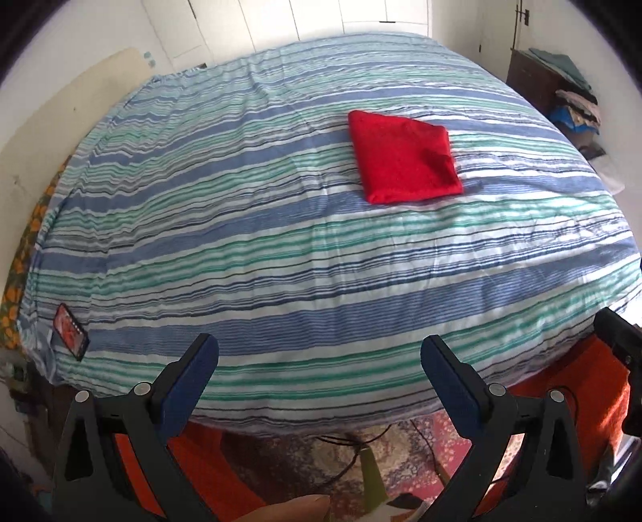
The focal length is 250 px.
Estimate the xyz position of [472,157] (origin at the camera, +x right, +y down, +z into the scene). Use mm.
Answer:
(368, -258, 463)

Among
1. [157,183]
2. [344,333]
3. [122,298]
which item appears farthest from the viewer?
[157,183]

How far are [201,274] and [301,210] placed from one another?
23.7 cm

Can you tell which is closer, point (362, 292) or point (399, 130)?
point (362, 292)

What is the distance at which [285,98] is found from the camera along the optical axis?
72.0 cm

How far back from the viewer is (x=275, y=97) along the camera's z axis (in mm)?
738

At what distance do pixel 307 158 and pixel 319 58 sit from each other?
83.8 cm

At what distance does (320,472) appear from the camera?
607 mm

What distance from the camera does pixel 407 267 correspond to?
0.37 meters

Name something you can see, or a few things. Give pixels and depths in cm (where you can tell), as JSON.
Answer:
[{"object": "red cloth", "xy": [405, 159], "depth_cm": 45.7}, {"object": "bed", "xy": [280, 249], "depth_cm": 44.4}, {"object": "phone", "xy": [71, 329]}]

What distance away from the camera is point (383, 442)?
623 mm

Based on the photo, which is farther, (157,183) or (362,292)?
(157,183)

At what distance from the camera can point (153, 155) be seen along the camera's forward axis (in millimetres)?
665

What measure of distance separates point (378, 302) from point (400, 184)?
0.758 ft

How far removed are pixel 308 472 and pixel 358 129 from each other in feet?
3.35

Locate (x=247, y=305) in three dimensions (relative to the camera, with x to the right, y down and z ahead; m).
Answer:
(-0.118, 0.068, 0.402)

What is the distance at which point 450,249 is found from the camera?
0.37m

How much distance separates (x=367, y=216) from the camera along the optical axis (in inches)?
16.95
